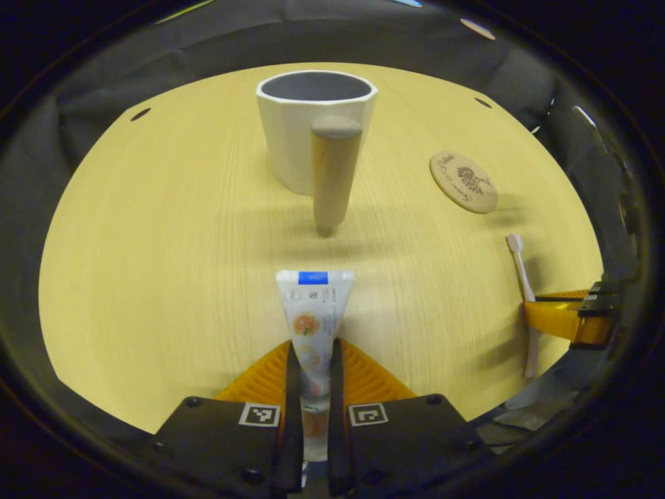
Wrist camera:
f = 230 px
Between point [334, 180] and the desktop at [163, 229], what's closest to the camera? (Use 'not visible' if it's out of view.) point [334, 180]
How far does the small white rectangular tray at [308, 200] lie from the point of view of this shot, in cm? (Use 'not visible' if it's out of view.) not visible
